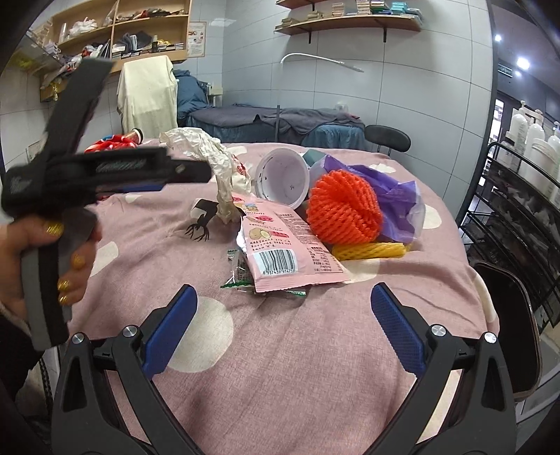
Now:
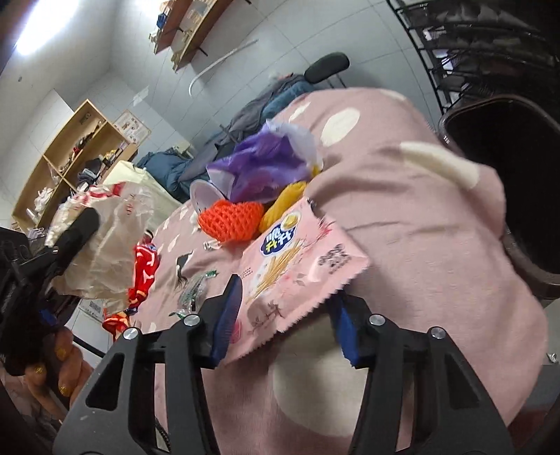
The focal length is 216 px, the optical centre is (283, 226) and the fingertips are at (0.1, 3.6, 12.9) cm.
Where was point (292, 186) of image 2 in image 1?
[402, 245]
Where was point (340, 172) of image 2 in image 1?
[446, 266]
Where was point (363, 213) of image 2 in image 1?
[442, 299]
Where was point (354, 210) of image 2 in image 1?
[438, 294]
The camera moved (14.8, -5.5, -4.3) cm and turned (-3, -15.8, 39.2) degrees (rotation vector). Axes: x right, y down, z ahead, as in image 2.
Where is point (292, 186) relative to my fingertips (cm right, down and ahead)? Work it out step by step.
Same point in image 1: (402, 245)
Lens distortion: too large to triangulate
Depth by eye ≈ 21.4 cm
Right of the camera = (x − centre x) × depth ÷ focal length = (292 − 283) × 21.4 ÷ 216 = 0.9 cm
Down from the camera = (y − centre y) × depth ÷ focal length = (186 − 226) × 21.4 ÷ 216 = -4.0 cm
Offset = (right, down, depth) − fingertips = (0.9, -4.0, 21.4) − (0.1, 3.6, 12.9) = (0.8, -7.6, 8.5) cm
Is that point where the fingertips would close? no
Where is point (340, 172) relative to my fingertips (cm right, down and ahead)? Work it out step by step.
Same point in image 1: (446, 266)
Lens distortion: too large to triangulate
Depth by eye ≈ 17.1 cm
Right of the camera ≈ 4.7 cm
Down from the camera ≈ -4.5 cm
Offset = (right, down, depth) − fingertips = (4.7, -4.5, 17.1) − (0.1, 3.6, 12.9) = (4.6, -8.1, 4.2) cm
Is that point where the fingertips would close? no
